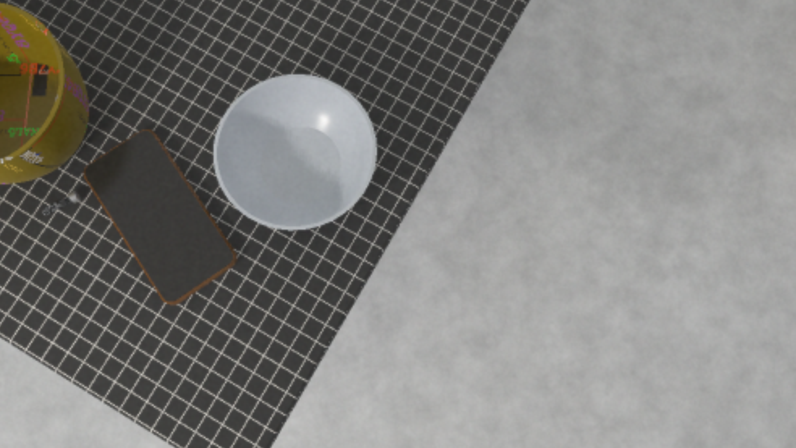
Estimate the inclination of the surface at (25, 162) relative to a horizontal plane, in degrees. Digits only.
88
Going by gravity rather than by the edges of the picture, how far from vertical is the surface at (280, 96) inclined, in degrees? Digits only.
32
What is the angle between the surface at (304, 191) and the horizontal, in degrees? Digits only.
1
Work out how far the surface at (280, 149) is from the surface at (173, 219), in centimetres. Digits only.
10.9
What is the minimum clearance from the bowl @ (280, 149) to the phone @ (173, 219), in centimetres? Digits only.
3.5
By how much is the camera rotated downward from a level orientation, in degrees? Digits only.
77
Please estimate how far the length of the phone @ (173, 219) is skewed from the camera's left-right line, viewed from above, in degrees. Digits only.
54
